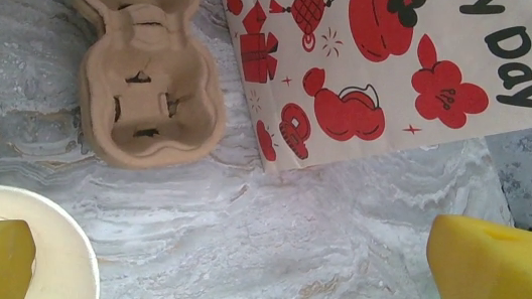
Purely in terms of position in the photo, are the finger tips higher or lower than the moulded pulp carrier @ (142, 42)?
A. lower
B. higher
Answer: A
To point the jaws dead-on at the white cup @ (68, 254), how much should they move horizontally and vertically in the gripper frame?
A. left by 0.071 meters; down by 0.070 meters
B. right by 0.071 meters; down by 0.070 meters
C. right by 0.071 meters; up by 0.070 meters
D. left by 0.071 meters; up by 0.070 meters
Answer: A
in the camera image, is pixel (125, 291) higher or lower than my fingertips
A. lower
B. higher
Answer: A
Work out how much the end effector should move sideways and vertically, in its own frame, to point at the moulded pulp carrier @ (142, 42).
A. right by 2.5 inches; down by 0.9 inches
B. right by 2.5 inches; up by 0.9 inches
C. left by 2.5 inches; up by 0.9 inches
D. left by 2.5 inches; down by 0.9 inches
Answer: D
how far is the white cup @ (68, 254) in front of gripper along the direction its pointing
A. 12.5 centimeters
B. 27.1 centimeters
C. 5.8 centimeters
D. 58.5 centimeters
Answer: C
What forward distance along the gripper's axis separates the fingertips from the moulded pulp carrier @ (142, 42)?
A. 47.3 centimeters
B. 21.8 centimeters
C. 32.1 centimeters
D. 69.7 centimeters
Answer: B
